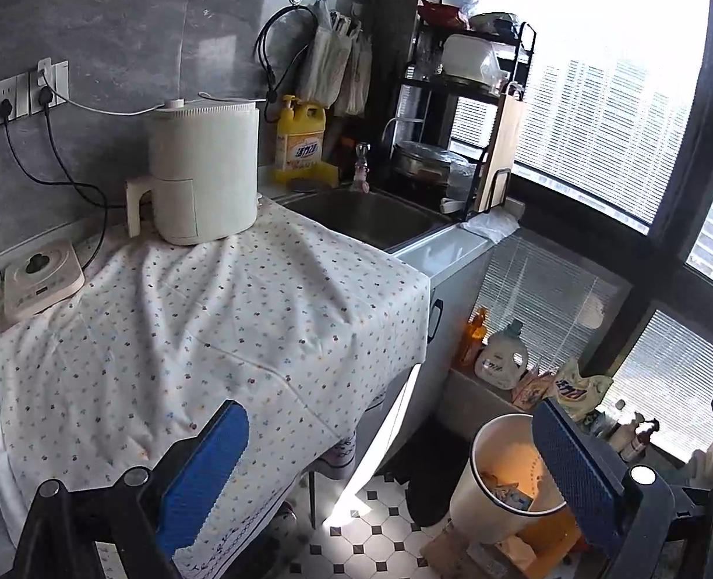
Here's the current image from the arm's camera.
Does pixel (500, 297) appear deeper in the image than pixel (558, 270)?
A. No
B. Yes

B.

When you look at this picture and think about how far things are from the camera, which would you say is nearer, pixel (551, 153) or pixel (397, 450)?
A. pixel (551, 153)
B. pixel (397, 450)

A.

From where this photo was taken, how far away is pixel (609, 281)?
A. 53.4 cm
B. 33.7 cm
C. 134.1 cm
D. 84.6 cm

D.

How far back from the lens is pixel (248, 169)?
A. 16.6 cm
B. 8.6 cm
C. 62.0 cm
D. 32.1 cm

C.

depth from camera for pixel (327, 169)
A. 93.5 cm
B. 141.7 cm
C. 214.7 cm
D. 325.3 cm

A.

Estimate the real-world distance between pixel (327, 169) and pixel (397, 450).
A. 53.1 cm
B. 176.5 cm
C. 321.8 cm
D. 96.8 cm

D.

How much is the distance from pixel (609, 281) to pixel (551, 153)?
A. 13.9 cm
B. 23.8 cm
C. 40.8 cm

C.

